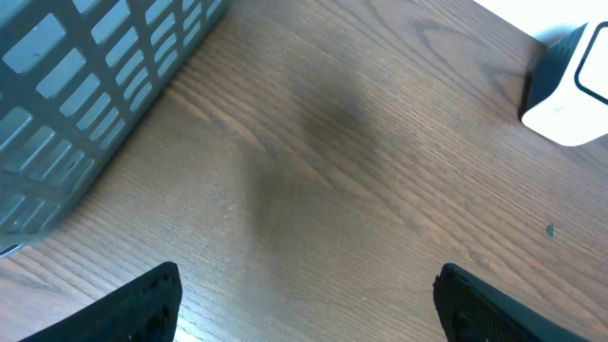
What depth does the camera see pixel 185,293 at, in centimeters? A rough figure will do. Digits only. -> 26
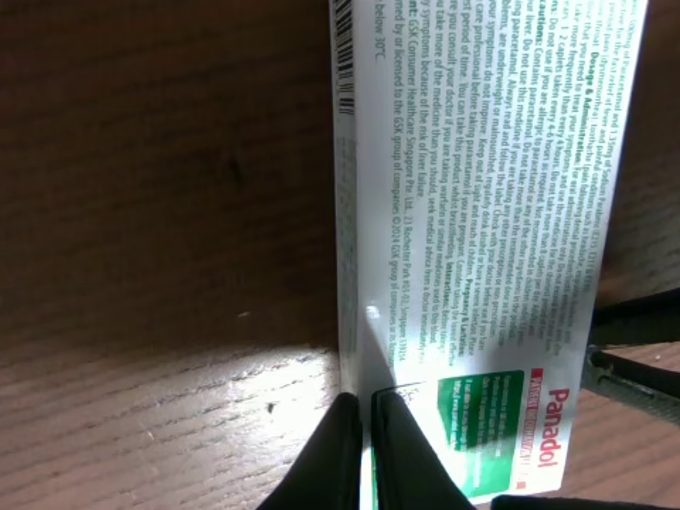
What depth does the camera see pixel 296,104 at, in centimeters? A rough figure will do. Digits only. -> 9
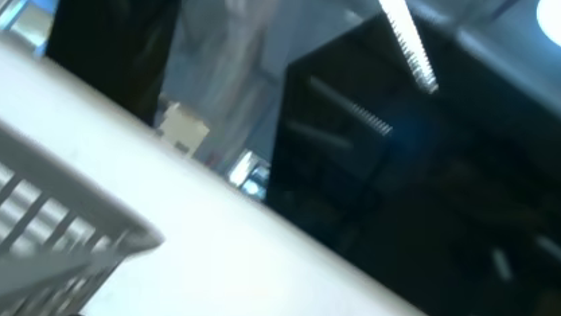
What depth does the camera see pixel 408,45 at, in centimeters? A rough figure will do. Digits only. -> 85
